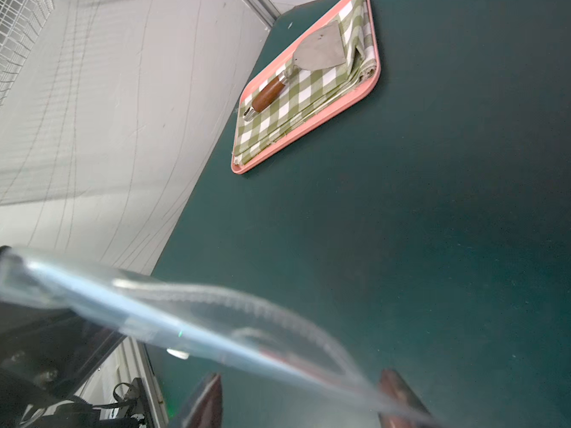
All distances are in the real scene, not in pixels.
est. distance the spot at (397, 117) to the spot at (418, 352): 24 centimetres
est. distance the spot at (546, 353) to the spot at (511, 171): 13 centimetres
est. distance the spot at (553, 281) to the spot at (377, 291): 13 centimetres
